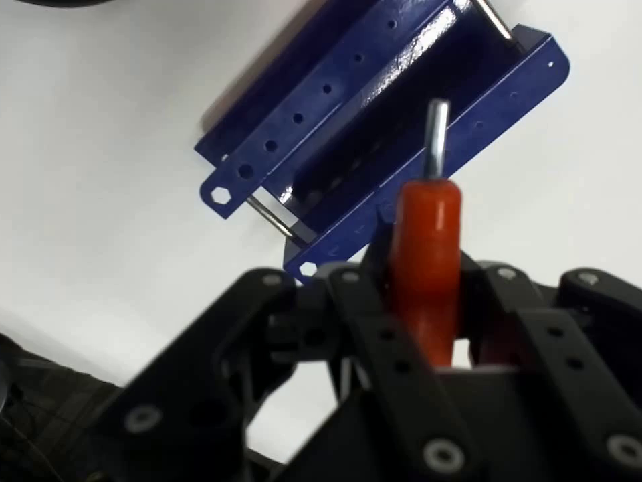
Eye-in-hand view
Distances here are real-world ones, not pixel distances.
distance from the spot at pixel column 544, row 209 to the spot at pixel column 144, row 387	13 inches
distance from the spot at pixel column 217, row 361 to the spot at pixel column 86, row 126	12 inches
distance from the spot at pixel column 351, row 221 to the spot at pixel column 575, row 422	9 inches
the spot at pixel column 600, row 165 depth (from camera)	14 inches
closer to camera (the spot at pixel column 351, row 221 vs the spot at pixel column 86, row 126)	The spot at pixel column 351, row 221
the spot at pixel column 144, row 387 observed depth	3 inches
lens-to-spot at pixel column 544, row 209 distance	14 inches
